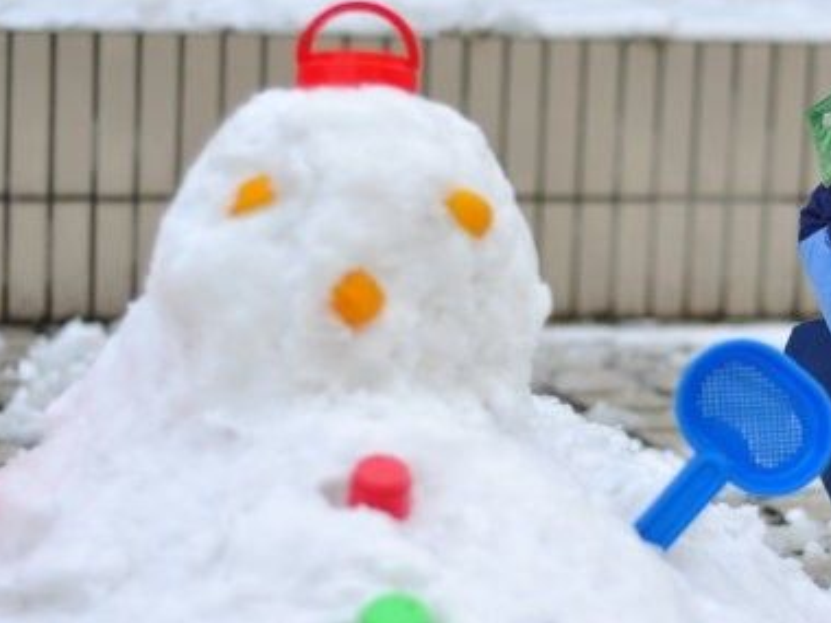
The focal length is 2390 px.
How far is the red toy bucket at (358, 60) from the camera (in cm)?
240.6
